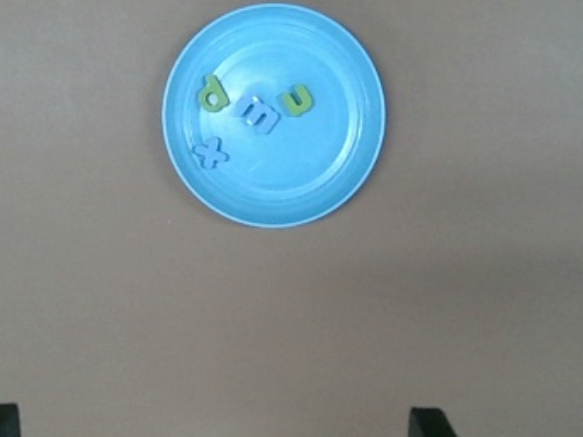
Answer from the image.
Prompt: How far is the spot at (311, 16) from where the picture was taken in cm?
Response: 57.8

Prompt: How far does the camera sit from the spot at (175, 65) in cm?
Response: 58.2

Prompt: Report the point-to-point distance between the spot at (232, 80) and the spot at (311, 16). (Unit: cm)
Response: 9.2

Prompt: Give the 3D distance separating the spot at (437, 85) and the spot at (517, 209). (Unit: cm)
Response: 14.0

Prompt: the depth at the spot at (381, 393) in cm?
Response: 65.7

Prompt: Tell me the distance from the camera to the spot at (232, 80). (Unit: cm)
Response: 60.1

Prompt: The spot at (437, 85) is how far from the camera in cm?
Response: 61.3

Prompt: distance between the spot at (175, 65) and the spot at (269, 407) in cm?
Response: 34.1

